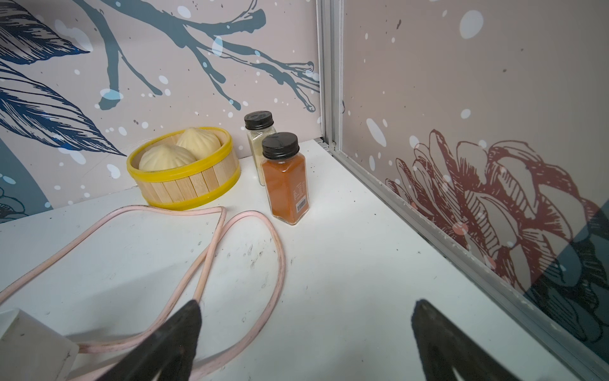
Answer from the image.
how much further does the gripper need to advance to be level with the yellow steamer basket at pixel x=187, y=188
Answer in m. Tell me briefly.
Roughly 0.219 m.
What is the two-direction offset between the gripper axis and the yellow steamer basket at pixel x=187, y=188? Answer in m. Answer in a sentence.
It's 0.179 m left and 0.054 m down in the gripper's frame.
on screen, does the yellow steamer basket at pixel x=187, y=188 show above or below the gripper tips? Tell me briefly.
In the image, the yellow steamer basket at pixel x=187, y=188 is above the gripper tips.
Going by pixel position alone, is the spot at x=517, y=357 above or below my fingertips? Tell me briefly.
In the image, the spot at x=517, y=357 is below the fingertips.
